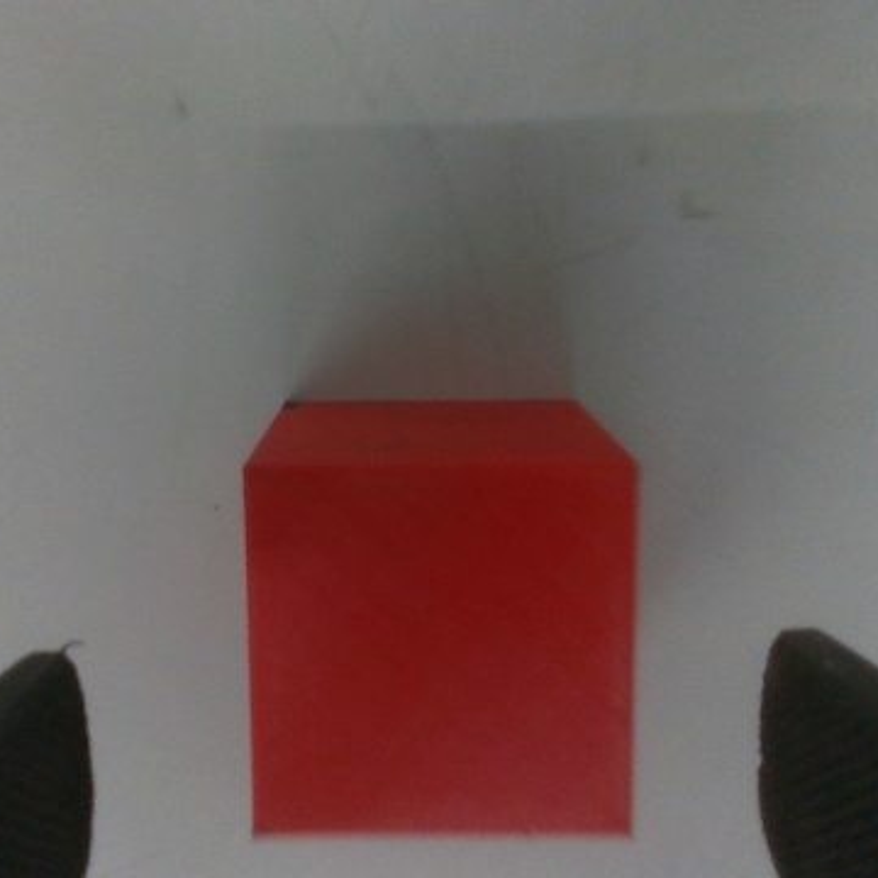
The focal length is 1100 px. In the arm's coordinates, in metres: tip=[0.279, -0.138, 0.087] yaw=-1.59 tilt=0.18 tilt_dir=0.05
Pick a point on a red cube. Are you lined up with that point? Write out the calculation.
Red cube: pixel (440, 618)
Where the gripper would land: (435, 680)
Gap right in the picture ≈ 0.001 m
Gap up in the picture ≈ 0.008 m
Picture right, in the arm's axes = (cos(yaw), sin(yaw)) = (cos(-1.59), sin(-1.59)) = (-0.019, -1.000)
Picture up, in the arm's axes = (-sin(yaw), cos(yaw)) = (1.000, -0.019)
Move = gap right × picture right + gap up × picture up = 0.001 × (-0.019, -1.000) + 0.008 × (1.000, -0.019) = (0.008, -0.001) m
Goal = tip + move = (0.279, -0.138) + (0.008, -0.001) = (0.287, -0.139) m
Length of the move = √(0.008² + (-0.001)²) = 0.008 m
Lined up (within 0.02 m)? 0.008 < 0.02, so yes
